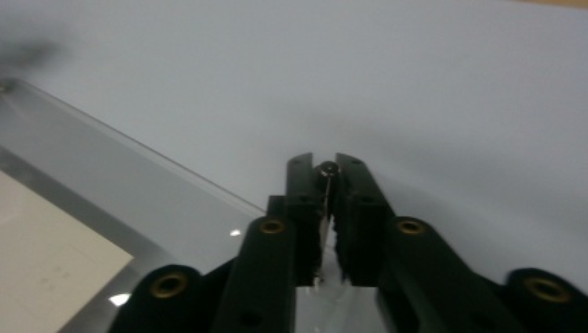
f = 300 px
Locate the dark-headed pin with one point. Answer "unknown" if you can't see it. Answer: (326, 168)
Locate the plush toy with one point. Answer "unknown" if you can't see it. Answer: unknown
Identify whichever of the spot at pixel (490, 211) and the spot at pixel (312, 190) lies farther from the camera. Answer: The spot at pixel (490, 211), by depth.
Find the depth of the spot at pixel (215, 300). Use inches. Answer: The spot at pixel (215, 300) sits about 2.4 inches away.
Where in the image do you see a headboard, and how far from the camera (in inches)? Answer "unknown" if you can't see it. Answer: unknown
